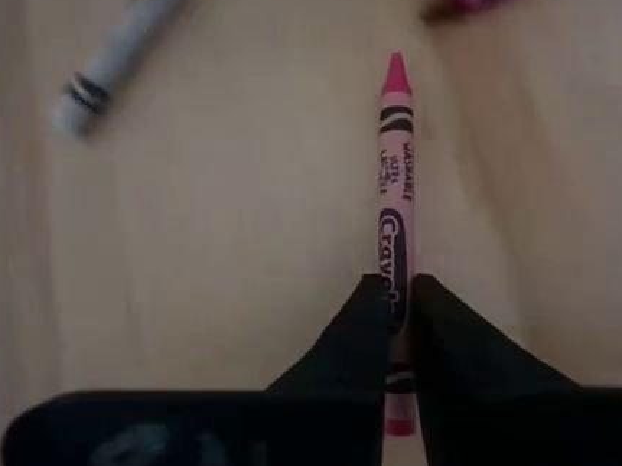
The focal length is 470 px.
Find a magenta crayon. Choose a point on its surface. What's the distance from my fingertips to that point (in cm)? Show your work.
Where the fingertips would meet: pixel (398, 300), depth ≈ 11.0 cm
Magenta crayon: pixel (394, 172), depth ≈ 11.3 cm
Ahead = object depth − fingertip depth = 11.3 − 11.0 = 0.3 cm
Right of the fingertips ≈ -0.1 cm
Down from the fingertips ≈ -3.0 cm
Distance = √(ahead² + right² + down²) = √(0.3² + (-0.1)² + (-3.0)²) = 3.0 cm
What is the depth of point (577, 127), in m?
0.123
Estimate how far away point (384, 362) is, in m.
0.066
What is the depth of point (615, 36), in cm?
12.8
